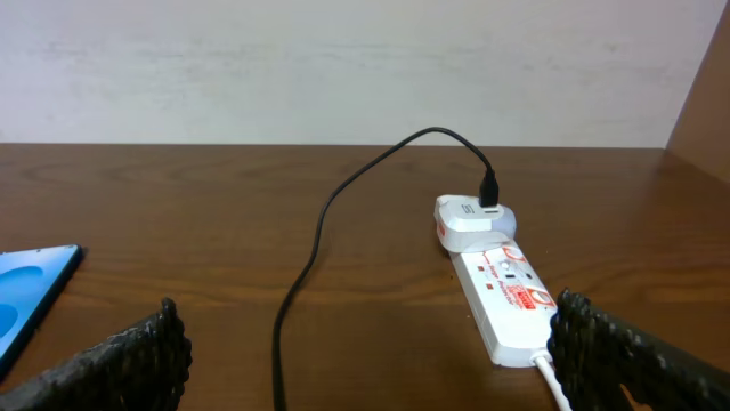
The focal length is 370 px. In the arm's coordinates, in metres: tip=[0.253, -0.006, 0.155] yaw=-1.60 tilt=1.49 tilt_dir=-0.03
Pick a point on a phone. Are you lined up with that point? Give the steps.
Phone: pixel (37, 270)
Where the gripper would land, going straight down: below the picture
Offset right in the picture ≈ -0.293 m
Offset up in the picture ≈ 0.194 m
Picture right, in the arm's axes = (cos(yaw), sin(yaw)) = (cos(-1.60), sin(-1.60)) = (-0.029, -1.000)
Picture up, in the arm's axes = (-sin(yaw), cos(yaw)) = (1.000, -0.029)
Move = offset right × picture right + offset up × picture up = -0.293 × (-0.029, -1.000) + 0.194 × (1.000, -0.029) = (0.202, 0.287) m
Target = tip + move = (0.253, -0.006) + (0.202, 0.287) = (0.455, 0.281) m
Distance to move = √(0.202² + 0.287²) = 0.351 m
Lined up (within 0.02 m)? 0.351 ≥ 0.02, so no
